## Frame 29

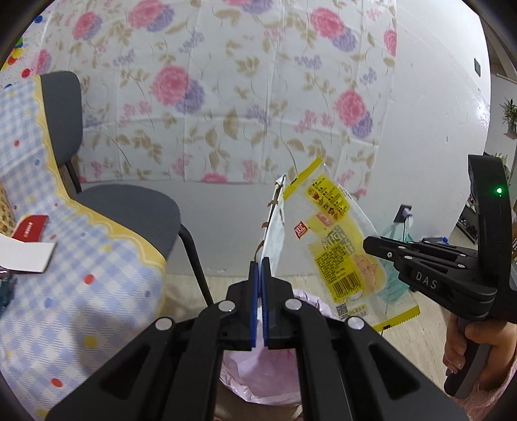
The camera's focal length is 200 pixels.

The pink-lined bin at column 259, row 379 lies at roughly 12 inches from the camera.
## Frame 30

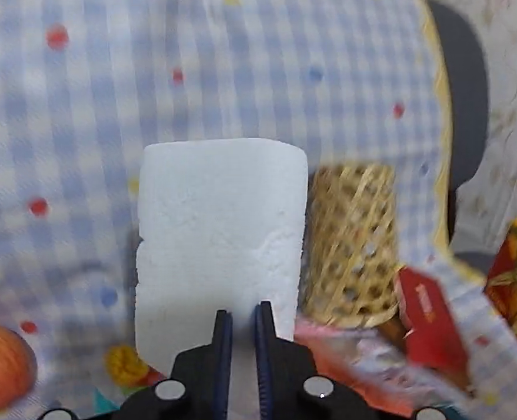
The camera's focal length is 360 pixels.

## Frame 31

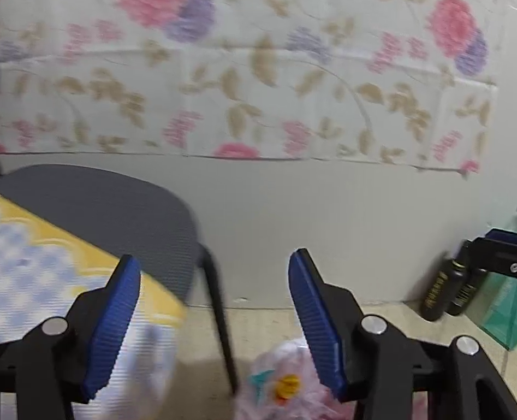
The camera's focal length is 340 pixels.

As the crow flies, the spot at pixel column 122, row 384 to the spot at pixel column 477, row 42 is 28 inches.
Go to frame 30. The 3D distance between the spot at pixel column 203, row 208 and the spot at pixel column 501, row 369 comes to 13 inches.
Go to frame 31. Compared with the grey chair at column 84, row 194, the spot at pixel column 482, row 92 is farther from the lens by 7 inches.
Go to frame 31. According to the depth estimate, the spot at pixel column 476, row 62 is 19 inches from the camera.
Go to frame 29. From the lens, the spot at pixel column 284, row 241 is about 28 inches away.
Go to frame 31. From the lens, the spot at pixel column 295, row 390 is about 17 inches away.
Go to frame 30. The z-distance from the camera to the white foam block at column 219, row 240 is 5 inches.
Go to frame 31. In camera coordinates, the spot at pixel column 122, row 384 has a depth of 8 inches.
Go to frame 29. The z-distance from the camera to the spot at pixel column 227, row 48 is 14 inches.
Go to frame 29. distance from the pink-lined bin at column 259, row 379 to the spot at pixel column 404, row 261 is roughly 15 inches
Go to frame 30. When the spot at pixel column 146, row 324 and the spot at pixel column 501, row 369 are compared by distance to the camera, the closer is the spot at pixel column 146, row 324.
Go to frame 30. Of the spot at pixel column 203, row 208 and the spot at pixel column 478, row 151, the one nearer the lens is the spot at pixel column 203, row 208.
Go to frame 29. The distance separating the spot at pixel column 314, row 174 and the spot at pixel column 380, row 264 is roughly 5 inches.
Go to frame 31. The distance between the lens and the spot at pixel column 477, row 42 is 18 inches.
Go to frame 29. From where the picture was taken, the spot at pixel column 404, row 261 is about 4 inches away.
